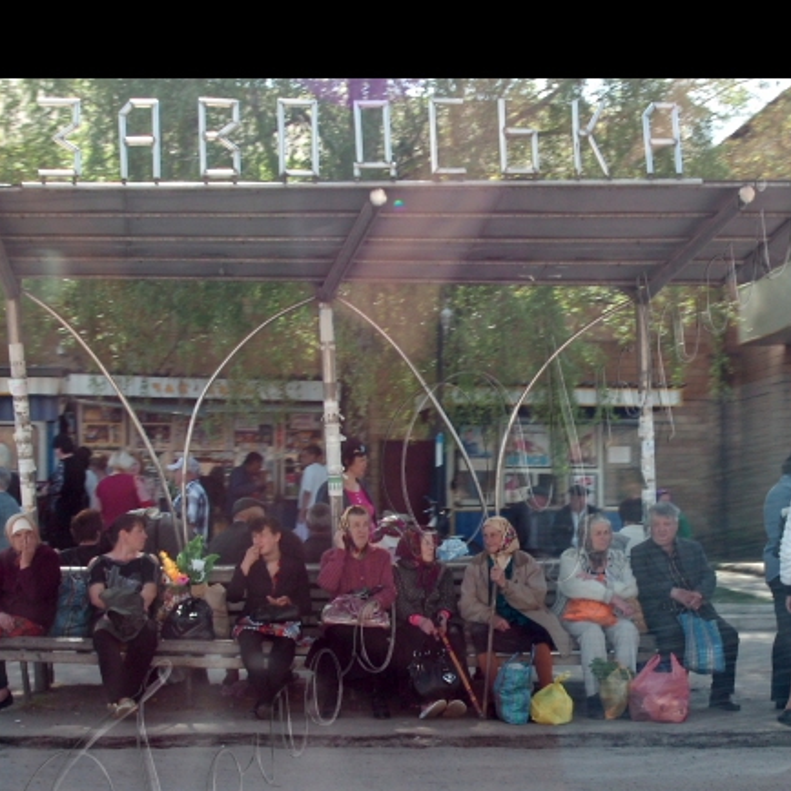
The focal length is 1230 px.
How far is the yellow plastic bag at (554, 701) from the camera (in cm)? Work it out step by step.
Endpoints: (554, 681), (554, 726)
Actual span ≈ 29.1 cm
Apparent span = 726 − 681 = 45 px
Depth = focal length × actual span / apparent span = 1230 × 29.1 / 45 = 795.4 cm
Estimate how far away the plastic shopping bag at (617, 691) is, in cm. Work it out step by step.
Endpoints: (617, 663), (609, 720)
Actual span ≈ 38.1 cm
Apparent span = √((617 − 609)² + (720 − 663)²) = 58 px
Depth = focal length × actual span / apparent span = 1230 × 38.1 / 58 = 808.0 cm
